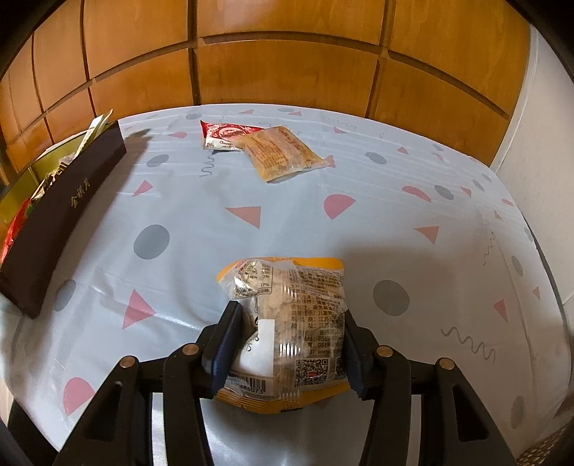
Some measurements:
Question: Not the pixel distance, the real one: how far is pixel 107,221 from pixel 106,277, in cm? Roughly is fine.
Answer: 7 centimeters.

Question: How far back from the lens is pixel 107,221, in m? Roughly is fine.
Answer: 0.16 meters.

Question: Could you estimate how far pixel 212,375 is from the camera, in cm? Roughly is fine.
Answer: 7 centimeters.

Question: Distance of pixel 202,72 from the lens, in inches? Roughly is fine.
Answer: 13 inches.

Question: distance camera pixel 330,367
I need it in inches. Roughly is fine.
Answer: 3 inches.

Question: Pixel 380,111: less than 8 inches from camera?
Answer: No.

